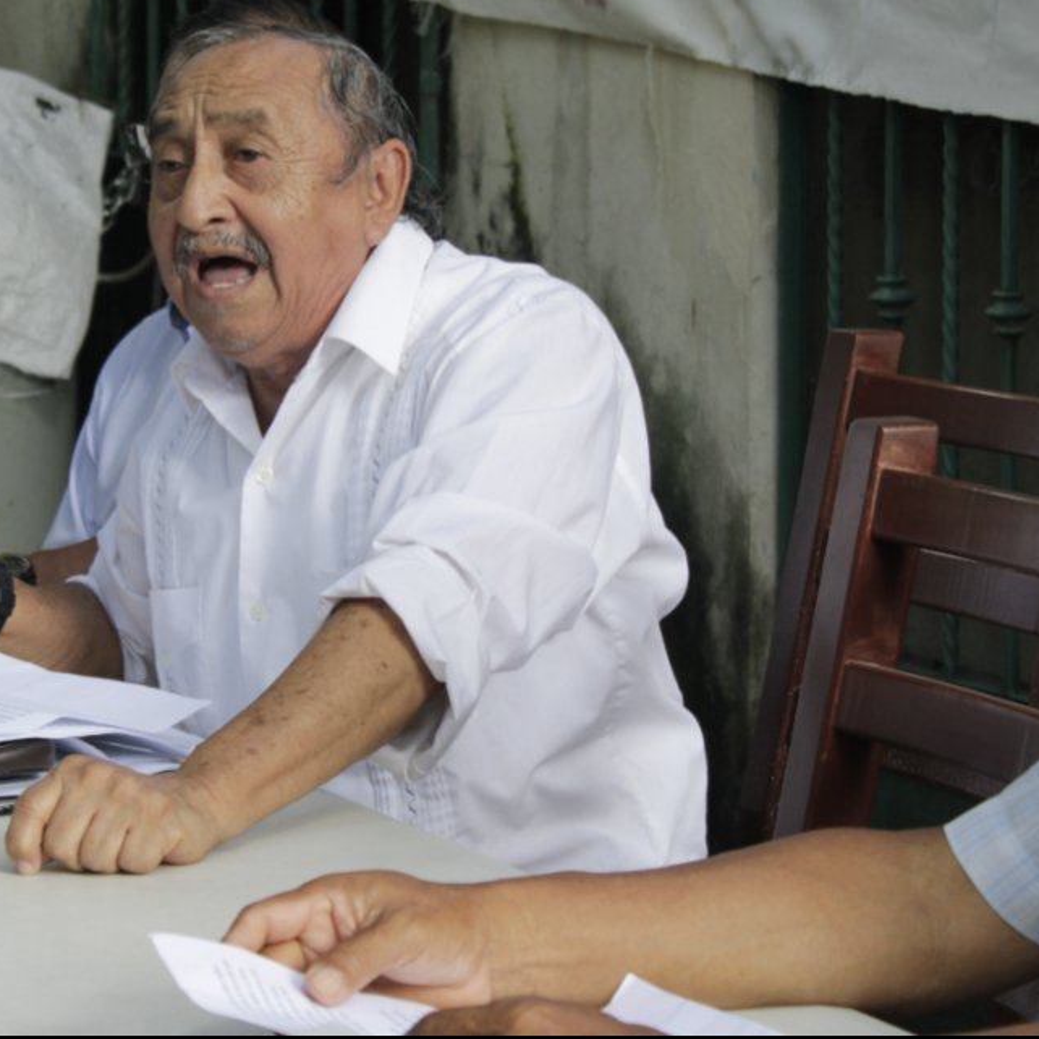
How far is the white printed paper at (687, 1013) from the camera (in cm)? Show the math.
Opposite edges: (623, 978), (773, 1034)
Real size ≈ 8.9 cm
Size in the image = √((773 - 623)² + (1034 - 978)²) = 160 px
Focal length ≈ 2670 px
Depth = focal length × real size / size in the image = 2670 × 8.9 / 160 = 148.5 cm
